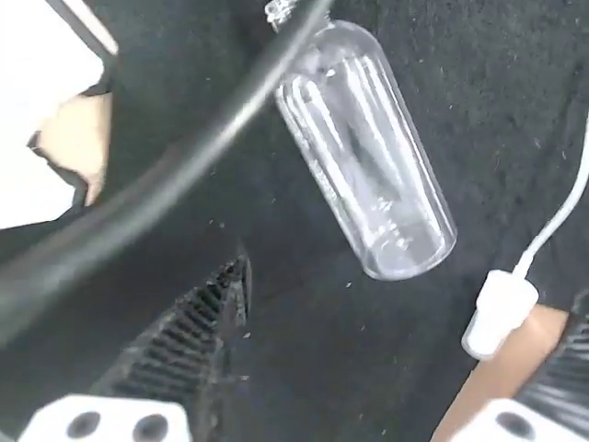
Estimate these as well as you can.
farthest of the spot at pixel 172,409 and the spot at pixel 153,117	The spot at pixel 153,117.
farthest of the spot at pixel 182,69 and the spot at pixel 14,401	The spot at pixel 14,401.
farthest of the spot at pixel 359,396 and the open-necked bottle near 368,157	The spot at pixel 359,396.
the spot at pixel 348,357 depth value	23 centimeters.
